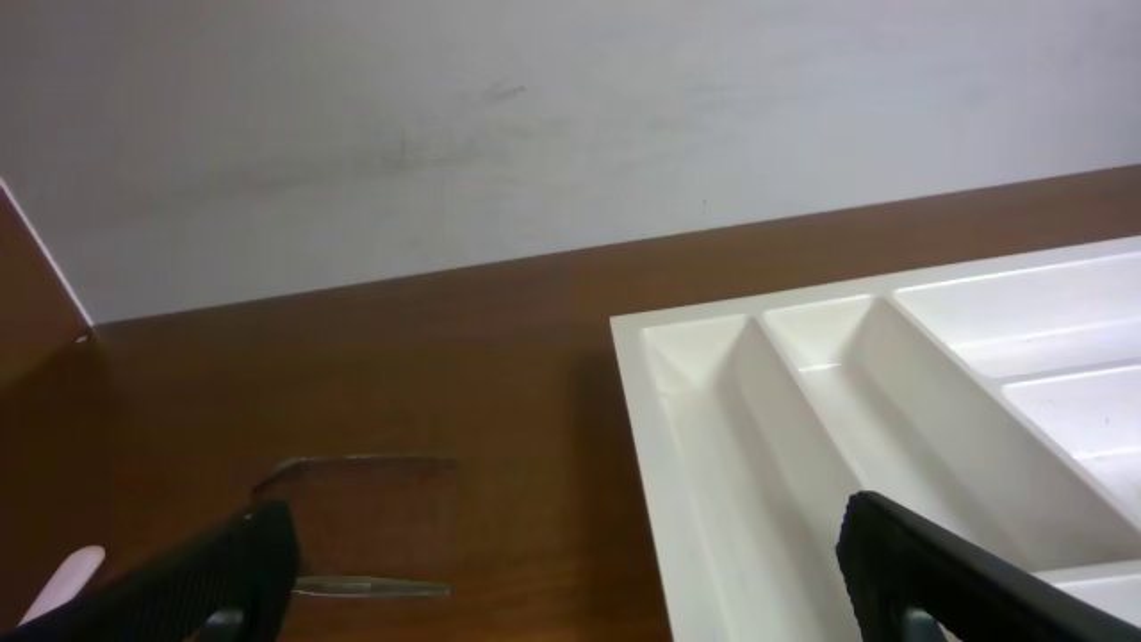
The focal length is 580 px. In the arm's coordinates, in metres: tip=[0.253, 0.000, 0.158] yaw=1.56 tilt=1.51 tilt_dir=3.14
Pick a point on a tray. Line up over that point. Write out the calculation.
Tray: at (933, 386)
Where the gripper would land: below the image
Error right in the image ≈ 0.189 m
Error up in the image ≈ 0.204 m
Image right, in the arm's axes = (cos(yaw), sin(yaw)) = (cos(1.56), sin(1.56)) = (0.011, 1.000)
Image up, in the arm's axes = (-sin(yaw), cos(yaw)) = (-1.000, 0.011)
Move = error right × image right + error up × image up = 0.189 × (0.011, 1.000) + 0.204 × (-1.000, 0.011) = (-0.202, 0.191) m
Target = tip + move = (0.253, 0.000) + (-0.202, 0.191) = (0.051, 0.191) m
Length of the move = √((-0.202)² + 0.191²) = 0.278 m
Already lined up (within 0.02 m)? 0.278 ≥ 0.02, so no
